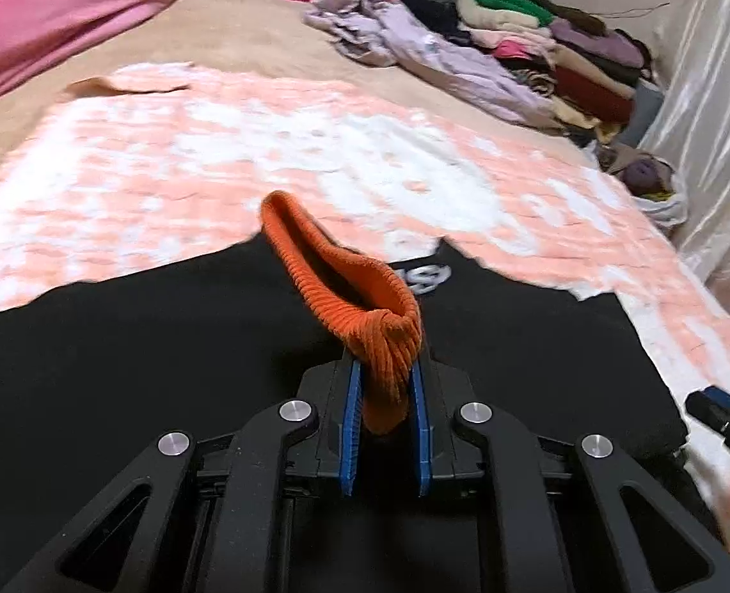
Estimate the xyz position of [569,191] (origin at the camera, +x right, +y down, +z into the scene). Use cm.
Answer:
(32.8, -16.0, 55.3)

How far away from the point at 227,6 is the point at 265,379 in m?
1.077

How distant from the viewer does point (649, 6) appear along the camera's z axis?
1.295m

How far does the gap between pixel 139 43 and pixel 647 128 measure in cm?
210.3

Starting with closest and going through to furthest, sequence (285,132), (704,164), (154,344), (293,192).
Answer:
(154,344)
(293,192)
(285,132)
(704,164)

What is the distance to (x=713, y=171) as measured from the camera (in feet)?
3.797

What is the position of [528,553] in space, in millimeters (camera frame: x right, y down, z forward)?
(23, 39, 46)

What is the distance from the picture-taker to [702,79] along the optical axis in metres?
1.126

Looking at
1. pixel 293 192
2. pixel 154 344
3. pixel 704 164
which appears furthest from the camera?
pixel 704 164

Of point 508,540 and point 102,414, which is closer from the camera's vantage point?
point 508,540

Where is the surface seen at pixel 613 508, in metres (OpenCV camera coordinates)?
(0.041, 0.038, 0.050)

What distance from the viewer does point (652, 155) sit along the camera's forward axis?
1.327m

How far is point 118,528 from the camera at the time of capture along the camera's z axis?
0.050m

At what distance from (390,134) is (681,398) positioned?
445 millimetres

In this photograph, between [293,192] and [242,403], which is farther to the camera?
[293,192]

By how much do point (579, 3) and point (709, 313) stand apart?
2.284 m

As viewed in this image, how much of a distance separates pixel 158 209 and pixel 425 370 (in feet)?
0.766

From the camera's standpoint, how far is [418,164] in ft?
1.379

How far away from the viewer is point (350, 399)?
87 mm

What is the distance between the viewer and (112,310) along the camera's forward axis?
0.554 feet

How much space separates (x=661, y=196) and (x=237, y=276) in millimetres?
1719

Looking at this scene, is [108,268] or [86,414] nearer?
[86,414]

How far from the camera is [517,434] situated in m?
0.072
